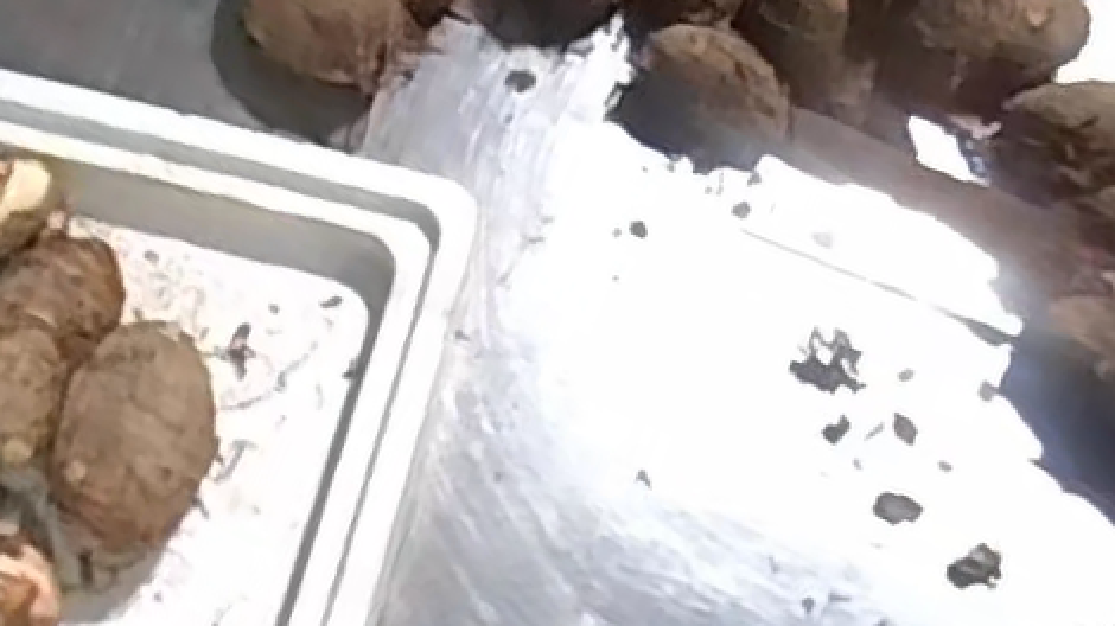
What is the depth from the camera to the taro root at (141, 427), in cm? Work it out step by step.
Edges: (131, 323), (131, 560)
Physical size parallel to the image plane ≈ 7.9 cm
Size in pixels = 560 − 323 = 237 px
Focal length ≈ 1410 px
Depth = focal length × physical size ÷ size in pixels = 1410 × 7.9 ÷ 237 = 47.0 cm
